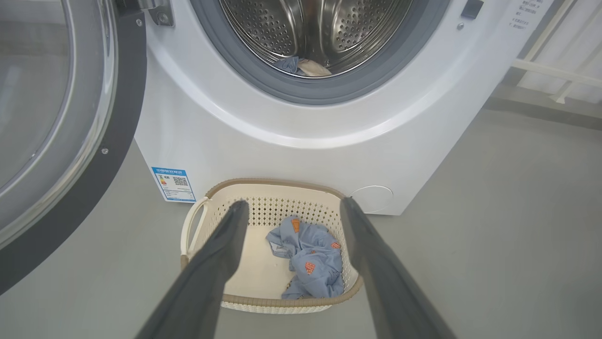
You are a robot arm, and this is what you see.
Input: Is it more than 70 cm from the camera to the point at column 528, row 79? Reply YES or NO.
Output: YES
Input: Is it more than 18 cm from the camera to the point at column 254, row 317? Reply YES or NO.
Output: YES
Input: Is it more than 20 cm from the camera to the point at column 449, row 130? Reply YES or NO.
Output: YES
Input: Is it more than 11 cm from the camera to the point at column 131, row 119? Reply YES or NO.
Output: YES
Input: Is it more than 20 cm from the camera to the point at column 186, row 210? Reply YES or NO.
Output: YES
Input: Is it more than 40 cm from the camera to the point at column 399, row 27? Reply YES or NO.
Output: NO
